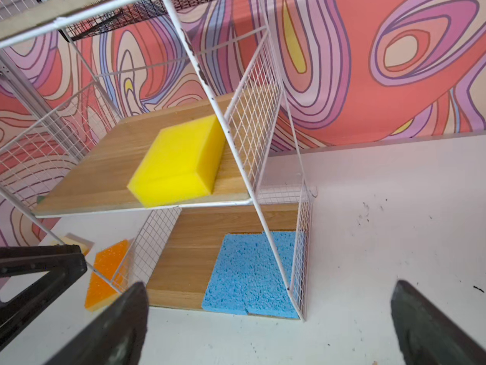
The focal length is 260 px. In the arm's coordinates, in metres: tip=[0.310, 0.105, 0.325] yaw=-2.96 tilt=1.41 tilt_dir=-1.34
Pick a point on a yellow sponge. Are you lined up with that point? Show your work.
Yellow sponge: pixel (174, 176)
Going straight down, the gripper lands: below the picture
Offset right in the picture ~ -0.087 m
Offset up in the picture ~ 0.120 m
Picture right, in the arm's axes = (cos(yaw), sin(yaw)) = (cos(-2.96), sin(-2.96)) = (-0.984, -0.181)
Picture up, in the arm's axes = (-sin(yaw), cos(yaw)) = (0.181, -0.984)
Move = offset right * picture right + offset up * picture up = -0.087 * (-0.984, -0.181) + 0.120 * (0.181, -0.984) = (0.107, -0.102) m
Target = tip + move = (0.310, 0.105) + (0.107, -0.102) = (0.417, 0.003) m
Distance to move = sqrt(0.107**2 + (-0.102)**2) = 0.148 m
Lined up (within 0.02 m)? 0.148 >= 0.02, so no
